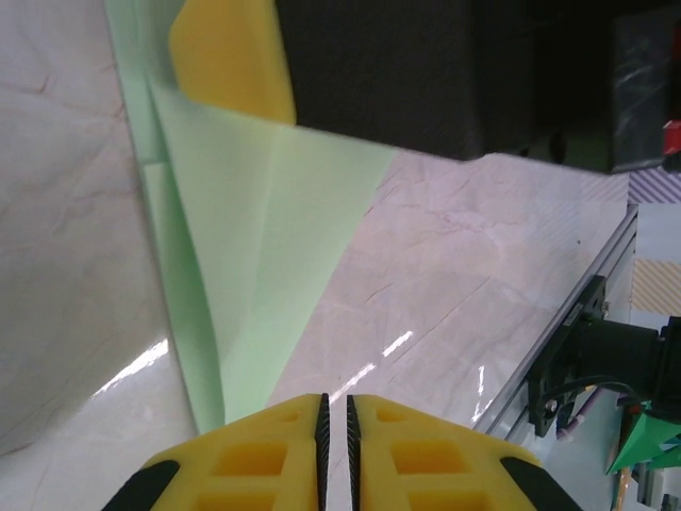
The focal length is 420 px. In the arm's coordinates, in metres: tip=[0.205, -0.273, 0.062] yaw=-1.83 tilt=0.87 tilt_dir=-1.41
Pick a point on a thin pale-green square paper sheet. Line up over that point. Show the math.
Thin pale-green square paper sheet: at (256, 202)
Where the gripper would land: (221, 361)
Gap right in the image ≈ 0.013 m
Gap up in the image ≈ 0.047 m
Image right, in the arm's axes = (cos(yaw), sin(yaw)) = (cos(-1.83), sin(-1.83)) = (-0.256, -0.967)
Image up, in the arm's axes = (-sin(yaw), cos(yaw)) = (0.967, -0.256)
Move = gap right × image right + gap up × image up = 0.013 × (-0.256, -0.967) + 0.047 × (0.967, -0.256) = (0.042, -0.025) m
Goal = tip + move = (0.205, -0.273) + (0.042, -0.025) = (0.247, -0.298) m
Distance to move = √(0.042² + (-0.025)²) = 0.049 m
Lined up already (within 0.02 m)? 0.049 ≥ 0.02, so no
